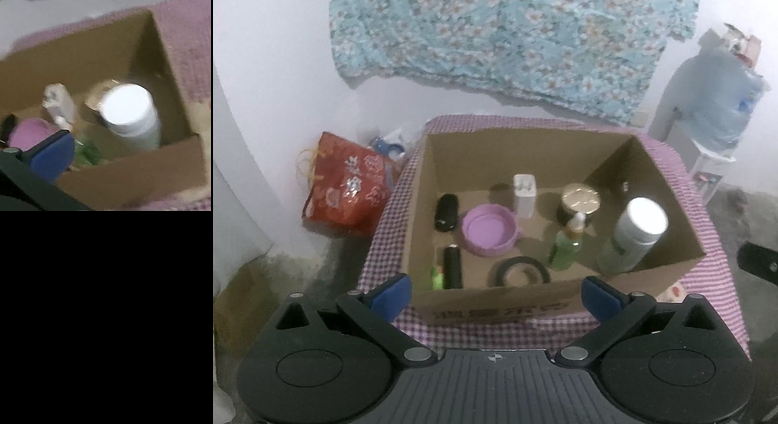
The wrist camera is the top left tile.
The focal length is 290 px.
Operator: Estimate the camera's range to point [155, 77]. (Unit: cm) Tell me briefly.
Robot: The depth is 45.1 centimeters.
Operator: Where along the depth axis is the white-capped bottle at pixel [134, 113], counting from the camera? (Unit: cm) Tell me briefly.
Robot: That's 28.5 centimeters.
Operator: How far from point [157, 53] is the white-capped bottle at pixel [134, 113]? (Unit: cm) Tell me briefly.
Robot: Roughly 17.4 centimeters in a straight line.
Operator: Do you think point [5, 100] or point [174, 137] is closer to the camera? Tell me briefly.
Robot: Point [174, 137] sits closer.
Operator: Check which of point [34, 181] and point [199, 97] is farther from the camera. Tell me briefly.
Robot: That's point [199, 97].
